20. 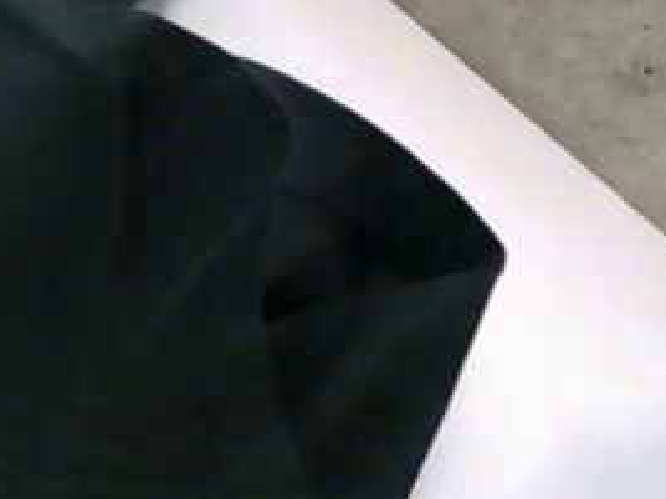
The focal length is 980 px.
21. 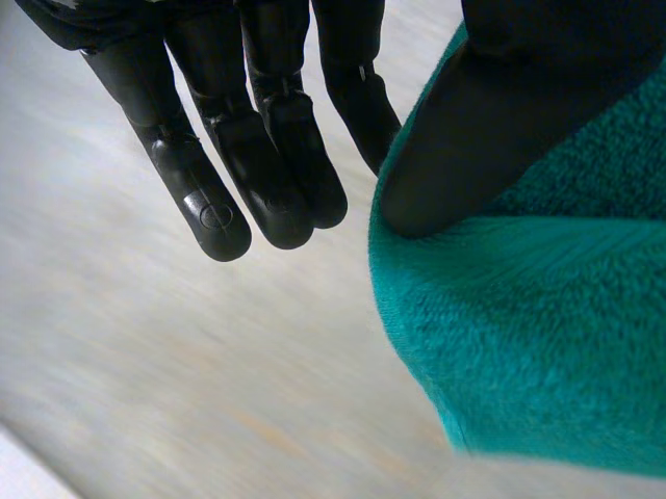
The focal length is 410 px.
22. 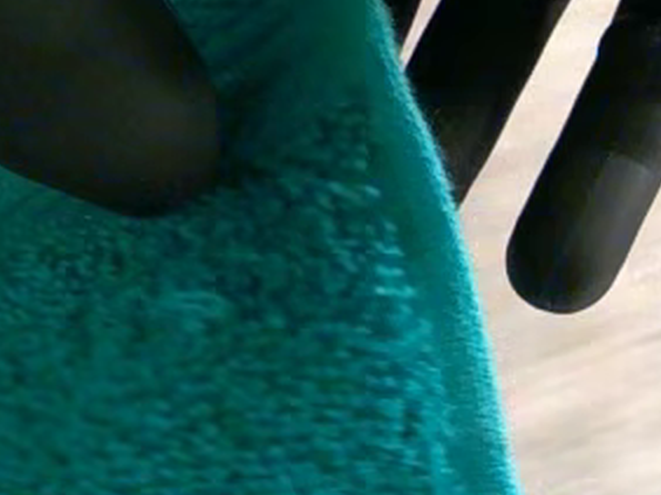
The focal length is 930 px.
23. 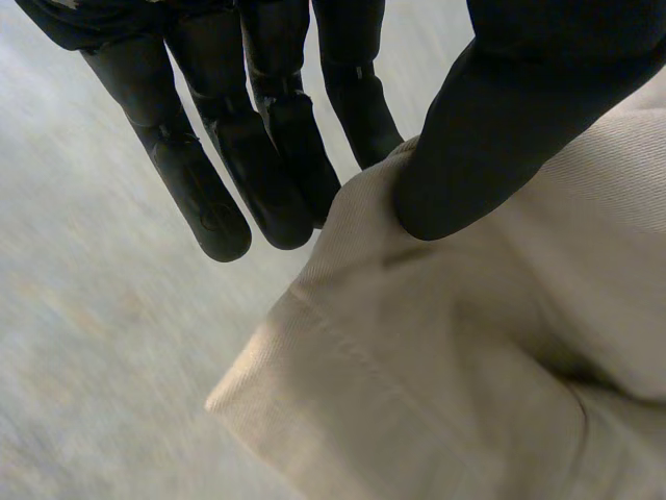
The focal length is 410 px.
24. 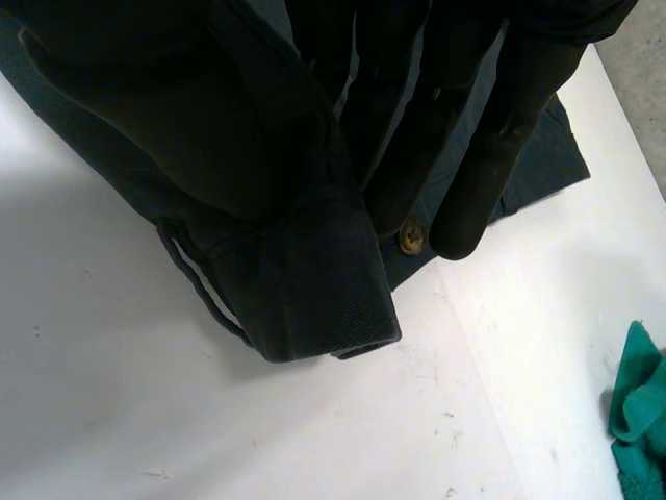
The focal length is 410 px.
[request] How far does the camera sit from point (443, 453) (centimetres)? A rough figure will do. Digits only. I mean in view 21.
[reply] 47
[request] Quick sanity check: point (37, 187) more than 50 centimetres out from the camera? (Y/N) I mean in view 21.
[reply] Y
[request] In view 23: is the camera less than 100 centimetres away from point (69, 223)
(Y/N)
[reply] Y
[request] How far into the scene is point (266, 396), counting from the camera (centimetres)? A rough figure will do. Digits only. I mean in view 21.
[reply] 55
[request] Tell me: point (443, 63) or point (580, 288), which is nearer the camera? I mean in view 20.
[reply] point (580, 288)
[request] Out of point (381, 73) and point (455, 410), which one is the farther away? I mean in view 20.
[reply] point (381, 73)
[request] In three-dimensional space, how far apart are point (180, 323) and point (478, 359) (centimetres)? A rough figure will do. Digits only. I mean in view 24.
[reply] 17
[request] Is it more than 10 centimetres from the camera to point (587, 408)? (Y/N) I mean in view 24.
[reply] Y
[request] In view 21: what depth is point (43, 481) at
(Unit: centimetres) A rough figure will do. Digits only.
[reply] 61
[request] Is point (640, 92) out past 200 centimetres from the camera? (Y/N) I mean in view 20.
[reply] N
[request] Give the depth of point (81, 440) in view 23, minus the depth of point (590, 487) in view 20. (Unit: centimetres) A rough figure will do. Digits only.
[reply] 18
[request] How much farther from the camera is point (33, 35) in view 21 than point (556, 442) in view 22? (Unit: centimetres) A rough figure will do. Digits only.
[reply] 25
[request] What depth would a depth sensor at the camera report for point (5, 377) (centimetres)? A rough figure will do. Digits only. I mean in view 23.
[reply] 53
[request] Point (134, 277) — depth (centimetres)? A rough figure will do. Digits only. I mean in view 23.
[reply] 59
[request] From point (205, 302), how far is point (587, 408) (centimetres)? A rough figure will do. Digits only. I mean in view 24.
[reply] 28
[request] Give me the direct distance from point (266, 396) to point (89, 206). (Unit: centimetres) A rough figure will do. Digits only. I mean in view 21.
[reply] 48
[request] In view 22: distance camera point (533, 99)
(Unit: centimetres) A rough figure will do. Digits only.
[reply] 63
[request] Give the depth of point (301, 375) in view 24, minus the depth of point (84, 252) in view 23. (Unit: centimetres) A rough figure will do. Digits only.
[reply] -41
